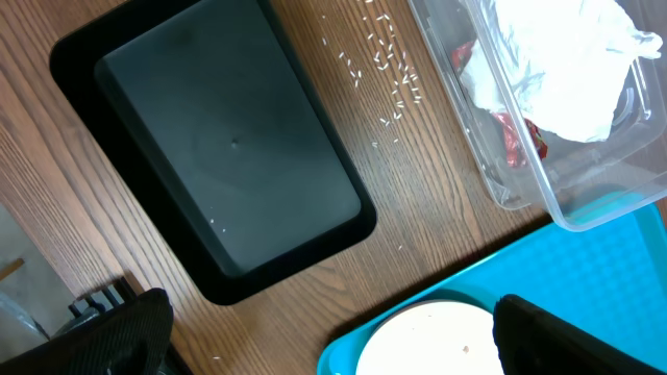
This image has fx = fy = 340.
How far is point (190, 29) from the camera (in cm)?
30.5
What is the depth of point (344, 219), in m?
0.355
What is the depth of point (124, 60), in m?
0.309
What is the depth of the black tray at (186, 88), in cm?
31.2
